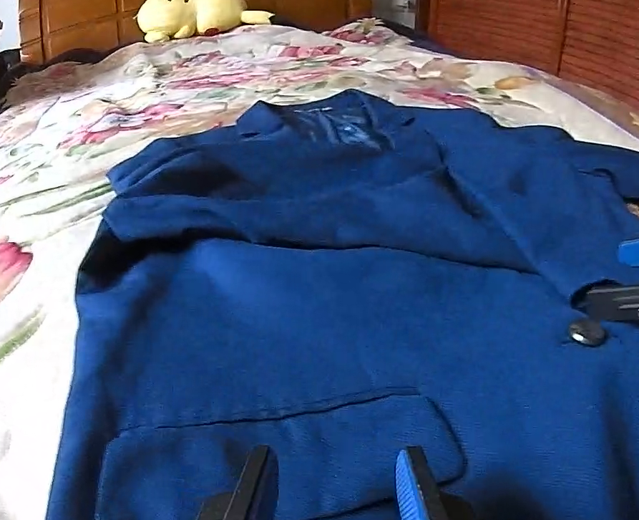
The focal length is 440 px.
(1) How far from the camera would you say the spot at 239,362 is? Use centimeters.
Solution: ~18 centimeters.
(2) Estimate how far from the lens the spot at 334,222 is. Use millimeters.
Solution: ~271 millimeters.
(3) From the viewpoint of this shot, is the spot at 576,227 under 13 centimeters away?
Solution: No.
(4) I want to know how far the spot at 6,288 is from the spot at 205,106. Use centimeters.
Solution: ~47 centimeters.
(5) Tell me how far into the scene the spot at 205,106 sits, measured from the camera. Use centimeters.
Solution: ~65 centimeters.
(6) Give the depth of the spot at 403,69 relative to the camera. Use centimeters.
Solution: ~90 centimeters.
